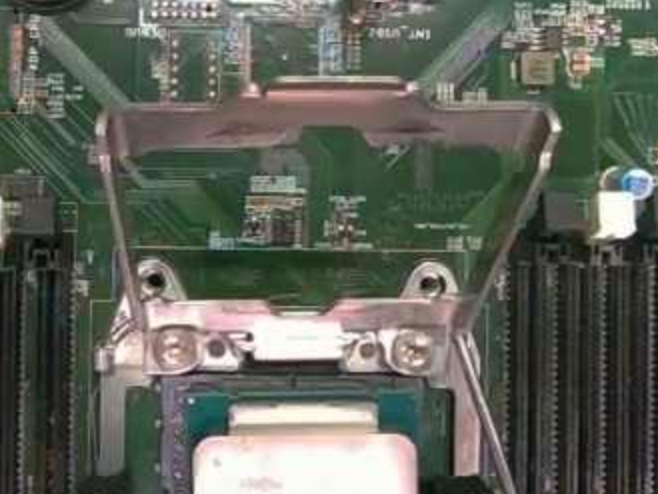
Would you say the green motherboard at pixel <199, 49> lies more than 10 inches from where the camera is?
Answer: no
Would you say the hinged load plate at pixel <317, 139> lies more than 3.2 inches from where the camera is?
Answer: yes
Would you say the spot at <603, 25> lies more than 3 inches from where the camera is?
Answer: yes
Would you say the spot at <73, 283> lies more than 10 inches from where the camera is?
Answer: no
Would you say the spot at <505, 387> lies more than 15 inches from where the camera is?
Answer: no
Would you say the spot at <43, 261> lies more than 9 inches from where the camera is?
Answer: no
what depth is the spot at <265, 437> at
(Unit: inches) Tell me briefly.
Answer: About 6.1 inches from the camera.
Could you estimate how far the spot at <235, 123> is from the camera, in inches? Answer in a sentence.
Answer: The spot at <235, 123> sits about 6.2 inches away.
